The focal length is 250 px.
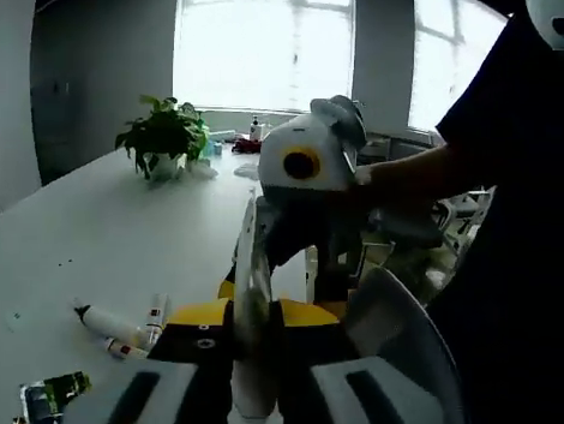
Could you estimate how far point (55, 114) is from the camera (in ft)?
7.10

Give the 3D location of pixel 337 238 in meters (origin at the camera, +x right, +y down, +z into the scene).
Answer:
(0.041, 0.020, 0.184)

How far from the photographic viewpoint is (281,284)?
21.65 inches

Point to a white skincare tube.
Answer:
(251,269)

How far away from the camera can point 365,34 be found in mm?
1855

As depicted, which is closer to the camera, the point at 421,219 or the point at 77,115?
the point at 421,219

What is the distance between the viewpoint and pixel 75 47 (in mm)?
1820

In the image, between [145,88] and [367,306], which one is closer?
[367,306]

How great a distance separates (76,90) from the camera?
2.08 metres

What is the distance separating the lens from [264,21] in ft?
6.18

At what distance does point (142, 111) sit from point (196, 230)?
89.53 inches

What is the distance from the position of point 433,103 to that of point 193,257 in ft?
8.81

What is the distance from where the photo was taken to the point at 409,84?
2.06m

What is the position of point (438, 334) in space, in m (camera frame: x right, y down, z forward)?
(0.193, 0.153, 0.239)

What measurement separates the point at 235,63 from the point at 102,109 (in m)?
1.67

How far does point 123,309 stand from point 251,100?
2267mm

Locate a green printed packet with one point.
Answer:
[47, 407]

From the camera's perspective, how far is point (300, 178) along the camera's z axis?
0.599 feet

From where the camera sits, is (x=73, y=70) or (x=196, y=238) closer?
(x=196, y=238)

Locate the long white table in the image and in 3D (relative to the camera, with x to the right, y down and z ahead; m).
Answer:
[47,245], at (-0.668, 0.123, 0.492)

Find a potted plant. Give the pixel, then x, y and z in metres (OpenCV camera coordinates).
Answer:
(161, 136), at (-0.478, -0.295, 0.893)
